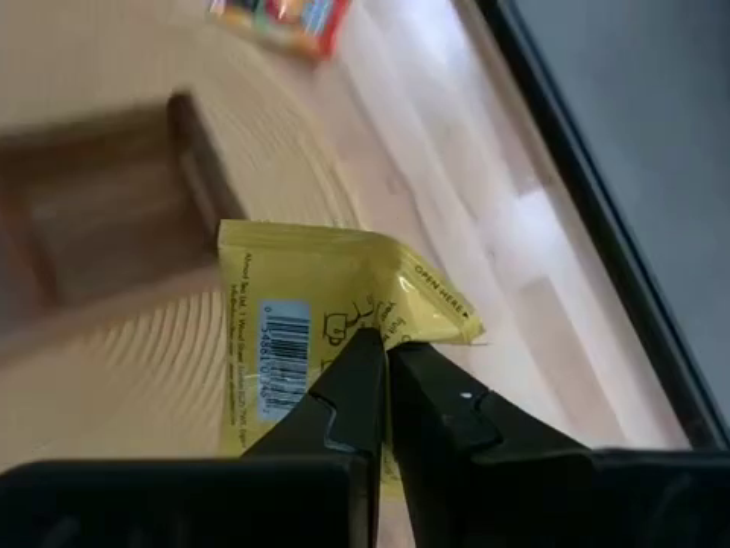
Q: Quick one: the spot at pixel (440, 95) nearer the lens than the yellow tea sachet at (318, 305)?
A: no
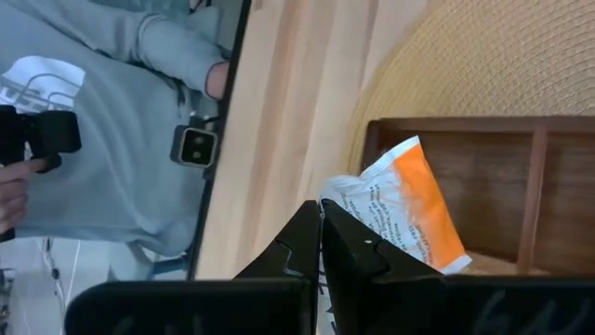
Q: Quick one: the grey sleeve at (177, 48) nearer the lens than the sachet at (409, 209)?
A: no
